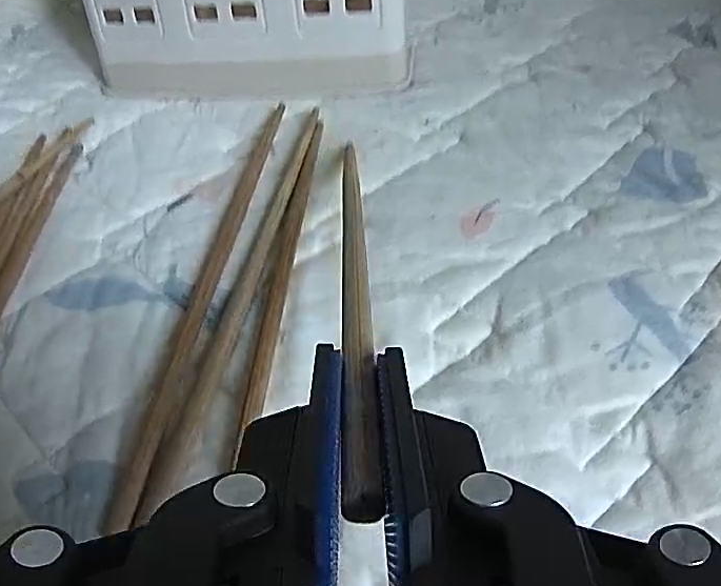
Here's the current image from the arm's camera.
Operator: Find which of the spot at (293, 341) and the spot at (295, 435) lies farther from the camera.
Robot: spot at (293, 341)
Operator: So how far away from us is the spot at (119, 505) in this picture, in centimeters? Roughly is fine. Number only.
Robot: 18
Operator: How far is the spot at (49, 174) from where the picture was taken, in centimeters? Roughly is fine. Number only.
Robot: 31
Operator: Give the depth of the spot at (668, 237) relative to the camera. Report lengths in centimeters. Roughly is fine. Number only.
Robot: 25
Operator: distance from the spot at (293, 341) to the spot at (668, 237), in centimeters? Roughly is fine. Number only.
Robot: 16
